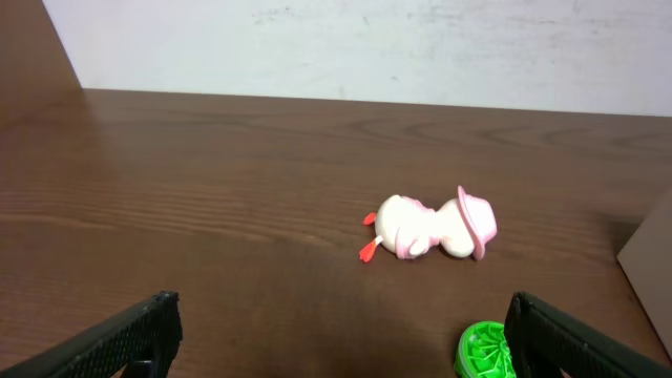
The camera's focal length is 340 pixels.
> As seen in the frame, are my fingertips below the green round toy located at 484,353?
No.
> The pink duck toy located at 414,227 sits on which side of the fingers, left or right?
The answer is right.
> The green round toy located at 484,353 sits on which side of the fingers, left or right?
The answer is right.
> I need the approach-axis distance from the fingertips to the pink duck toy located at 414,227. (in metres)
0.183 metres ahead.
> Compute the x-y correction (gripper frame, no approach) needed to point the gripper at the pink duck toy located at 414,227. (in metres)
Move the gripper 0.066 metres right and 0.089 metres down.
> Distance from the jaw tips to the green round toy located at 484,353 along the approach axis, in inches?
3.2 inches or so.
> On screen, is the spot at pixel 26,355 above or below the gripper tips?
The spot at pixel 26,355 appears below the gripper tips in the frame.
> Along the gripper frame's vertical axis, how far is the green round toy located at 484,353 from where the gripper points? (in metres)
Move the gripper 0.120 metres down.
